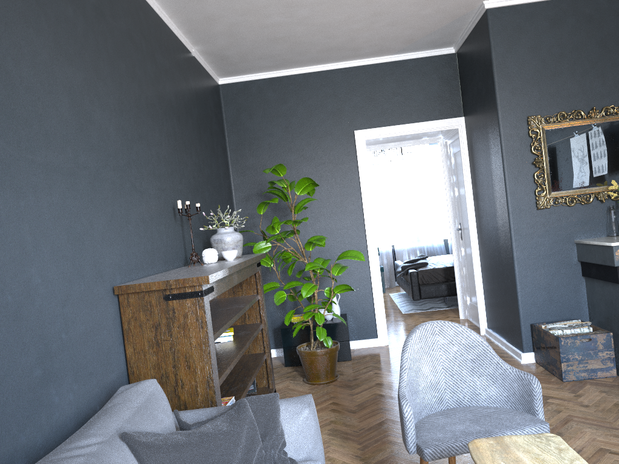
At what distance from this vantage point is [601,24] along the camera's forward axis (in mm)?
4360

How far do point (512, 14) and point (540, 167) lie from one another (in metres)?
1.28

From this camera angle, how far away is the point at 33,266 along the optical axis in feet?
6.23

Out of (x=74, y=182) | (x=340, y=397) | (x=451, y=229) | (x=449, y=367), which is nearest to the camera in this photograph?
(x=74, y=182)

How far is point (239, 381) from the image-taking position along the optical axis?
11.7 feet

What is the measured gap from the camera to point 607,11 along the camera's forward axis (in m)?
4.36

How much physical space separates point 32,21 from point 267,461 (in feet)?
6.29

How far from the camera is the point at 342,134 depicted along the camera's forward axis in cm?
563

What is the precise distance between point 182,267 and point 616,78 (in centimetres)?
376

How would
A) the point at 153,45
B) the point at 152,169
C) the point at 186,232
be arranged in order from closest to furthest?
the point at 152,169, the point at 153,45, the point at 186,232

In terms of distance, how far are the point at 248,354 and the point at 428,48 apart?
3538 millimetres

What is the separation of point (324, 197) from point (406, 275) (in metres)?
2.63

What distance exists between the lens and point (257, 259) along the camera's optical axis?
394 centimetres

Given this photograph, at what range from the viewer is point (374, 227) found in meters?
5.64

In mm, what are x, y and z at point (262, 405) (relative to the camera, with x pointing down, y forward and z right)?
(662, 2157, -189)

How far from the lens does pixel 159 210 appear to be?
131 inches

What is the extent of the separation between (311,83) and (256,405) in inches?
165

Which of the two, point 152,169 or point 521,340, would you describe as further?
point 521,340

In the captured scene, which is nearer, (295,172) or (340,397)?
(340,397)

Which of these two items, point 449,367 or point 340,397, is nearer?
point 449,367

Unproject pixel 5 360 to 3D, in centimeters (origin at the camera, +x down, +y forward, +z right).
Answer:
(38, 169, -96)

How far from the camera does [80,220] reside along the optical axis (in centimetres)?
228

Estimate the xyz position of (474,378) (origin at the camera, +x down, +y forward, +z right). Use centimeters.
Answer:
(65, 254, 78)
